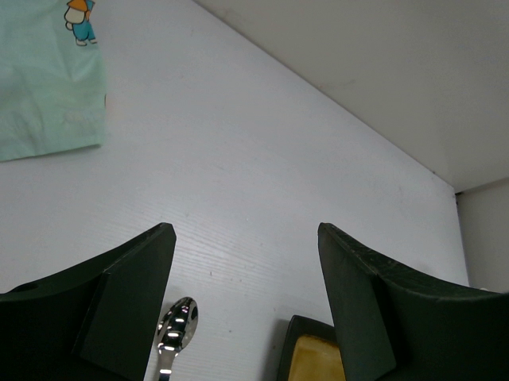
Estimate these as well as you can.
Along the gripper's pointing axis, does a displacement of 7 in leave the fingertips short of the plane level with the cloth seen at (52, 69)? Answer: yep
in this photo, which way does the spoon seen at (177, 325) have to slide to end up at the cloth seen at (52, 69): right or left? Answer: left
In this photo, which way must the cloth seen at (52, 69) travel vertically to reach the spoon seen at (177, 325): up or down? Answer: down
